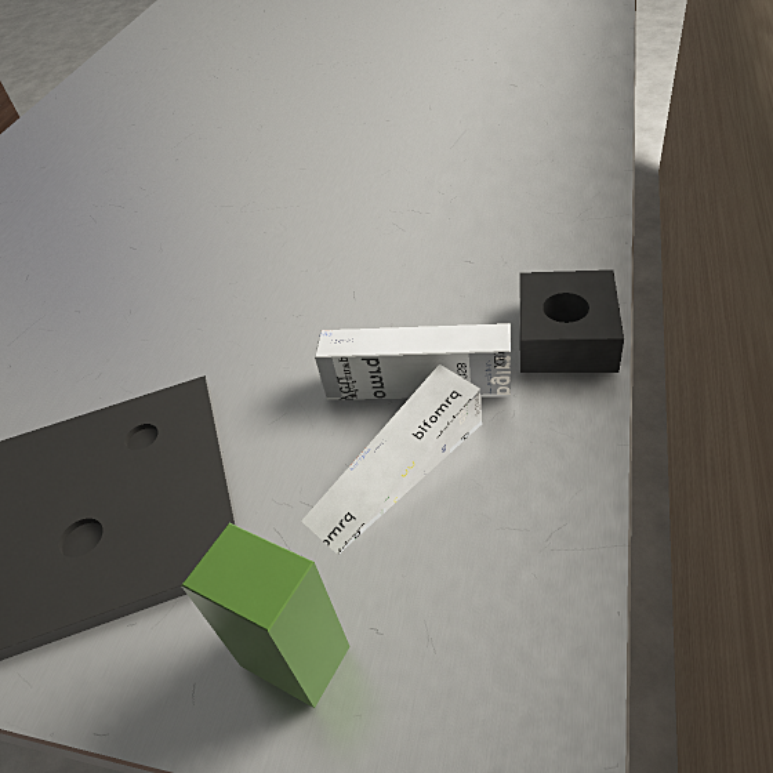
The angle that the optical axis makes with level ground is 47 degrees.
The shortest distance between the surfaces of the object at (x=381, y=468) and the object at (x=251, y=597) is 5 centimeters.
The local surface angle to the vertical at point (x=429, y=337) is 90 degrees.
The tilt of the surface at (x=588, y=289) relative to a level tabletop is 0 degrees.
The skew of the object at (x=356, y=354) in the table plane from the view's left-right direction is 5 degrees.
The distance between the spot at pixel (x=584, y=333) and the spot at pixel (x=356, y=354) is 18 centimeters.
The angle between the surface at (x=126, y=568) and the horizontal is 0 degrees.
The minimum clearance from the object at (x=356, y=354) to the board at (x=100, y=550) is 9 centimeters.
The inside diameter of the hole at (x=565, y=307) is 4 centimeters.
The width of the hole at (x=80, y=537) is 3 centimeters.
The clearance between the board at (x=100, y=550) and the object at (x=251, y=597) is 4 centimeters.
